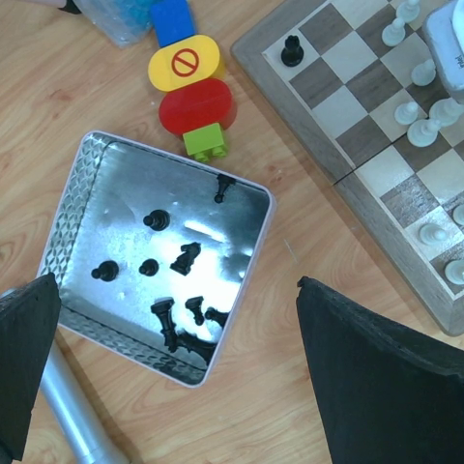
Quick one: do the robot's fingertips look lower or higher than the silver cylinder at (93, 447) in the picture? The robot's fingertips are higher in the picture.
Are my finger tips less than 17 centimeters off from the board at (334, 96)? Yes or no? No
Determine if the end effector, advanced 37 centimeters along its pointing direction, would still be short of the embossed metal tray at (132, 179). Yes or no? No
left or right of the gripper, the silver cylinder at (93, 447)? Left, no doubt.
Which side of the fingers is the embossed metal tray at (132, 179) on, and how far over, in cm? Just about 4.5 centimeters left.
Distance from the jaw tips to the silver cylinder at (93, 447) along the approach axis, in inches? Approximately 0.3 inches.
